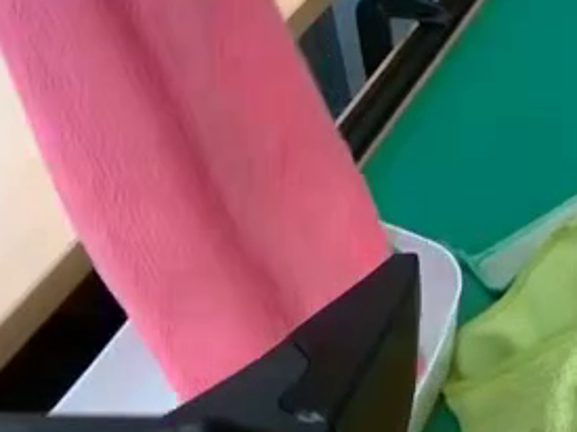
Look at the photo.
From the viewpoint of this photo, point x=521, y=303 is 35.8 cm away.
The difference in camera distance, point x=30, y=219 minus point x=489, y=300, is 10.3 cm.
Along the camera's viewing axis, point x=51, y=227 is 49.1 cm out.
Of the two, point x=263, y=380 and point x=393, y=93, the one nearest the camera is point x=263, y=380.
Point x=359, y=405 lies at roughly 6.9 cm from the camera.
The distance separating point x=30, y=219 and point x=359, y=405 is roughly 46.4 cm.
